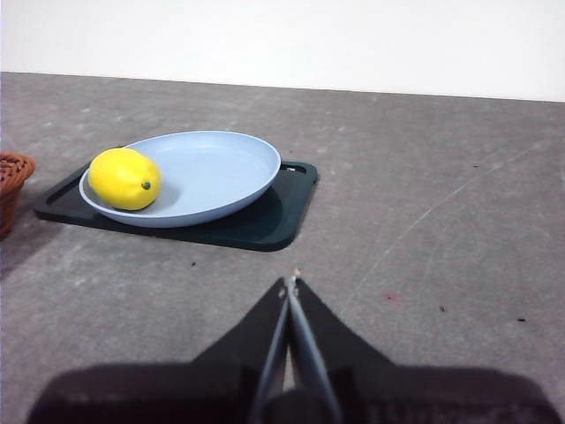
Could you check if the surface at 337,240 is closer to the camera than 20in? yes
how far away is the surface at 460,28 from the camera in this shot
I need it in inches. The surface at 460,28 sits about 26.0in away.
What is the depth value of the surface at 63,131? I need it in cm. The surface at 63,131 sits about 58.8cm away.
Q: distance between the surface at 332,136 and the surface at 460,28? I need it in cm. About 30.9cm apart.
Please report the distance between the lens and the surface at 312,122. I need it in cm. Maybe 61.0cm.
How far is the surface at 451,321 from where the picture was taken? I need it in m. The surface at 451,321 sits about 0.278m away.
